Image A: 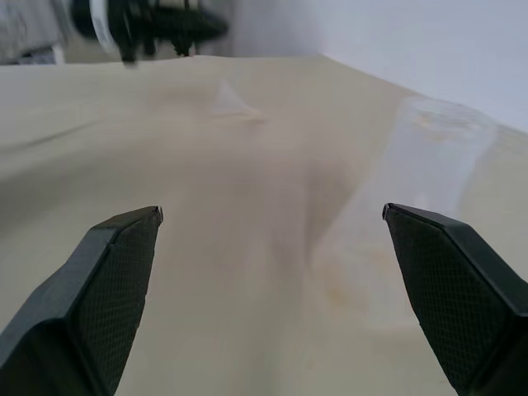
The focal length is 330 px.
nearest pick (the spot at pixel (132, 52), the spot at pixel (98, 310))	the spot at pixel (98, 310)
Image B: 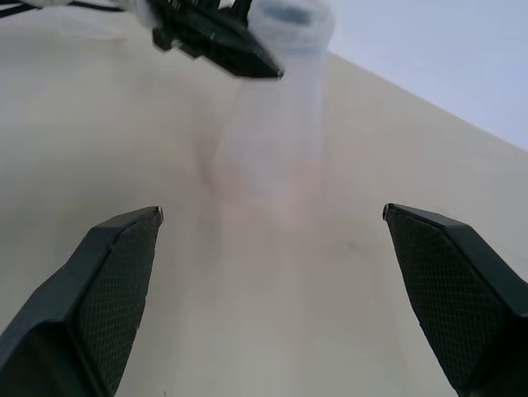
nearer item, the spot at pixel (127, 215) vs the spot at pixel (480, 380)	the spot at pixel (480, 380)
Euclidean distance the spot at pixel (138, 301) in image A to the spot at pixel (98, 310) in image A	22mm
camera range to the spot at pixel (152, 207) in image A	102mm
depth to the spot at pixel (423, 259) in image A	80mm
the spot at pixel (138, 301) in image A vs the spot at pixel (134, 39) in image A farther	the spot at pixel (134, 39) in image A
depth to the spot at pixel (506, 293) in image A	57mm
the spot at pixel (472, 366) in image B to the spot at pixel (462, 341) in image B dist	5mm
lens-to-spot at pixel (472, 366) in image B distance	63mm
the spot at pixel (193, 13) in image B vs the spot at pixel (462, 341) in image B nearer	the spot at pixel (462, 341) in image B
